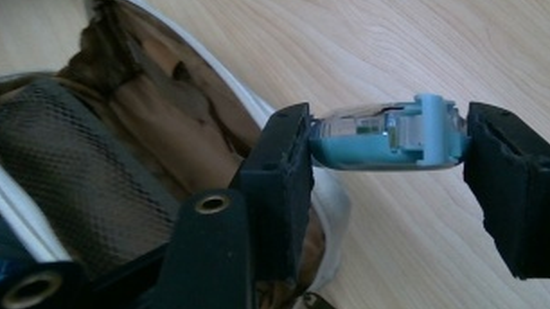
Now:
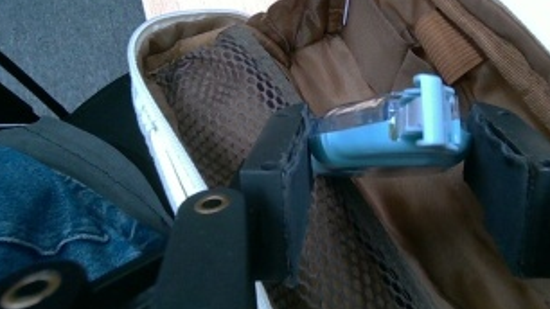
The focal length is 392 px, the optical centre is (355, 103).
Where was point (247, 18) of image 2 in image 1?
[55, 72]
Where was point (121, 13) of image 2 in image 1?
hidden
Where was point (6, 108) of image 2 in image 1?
out of view
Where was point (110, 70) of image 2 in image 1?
hidden
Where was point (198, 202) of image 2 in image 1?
on the gripper
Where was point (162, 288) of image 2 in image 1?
on the gripper
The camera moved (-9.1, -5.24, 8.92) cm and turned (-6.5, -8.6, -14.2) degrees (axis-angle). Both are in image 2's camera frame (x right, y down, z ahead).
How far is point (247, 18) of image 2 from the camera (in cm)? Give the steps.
Match in image 1: (55, 72)
Lens distortion: small
With the camera's turn undone = (55, 72) rotated by (6.5, 8.6, 14.2) degrees = (153, -29)
Shift in x = 153 - 247 = -94 px
Pixels from centre = 153 - 355 = -202 px
Depth = (focal length * move right - pixels from centre * move ahead) / shift = (392 * (-9.1) - (-202) * 8.92) / (-94) = (-3567.2 - (-1801.84)) / (-94) = -1765.36 / (-94) = 18.8 cm
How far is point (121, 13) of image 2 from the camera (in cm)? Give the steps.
Match in image 1: hidden, so can't triangulate
Depth by eye ≈ 100.4 cm
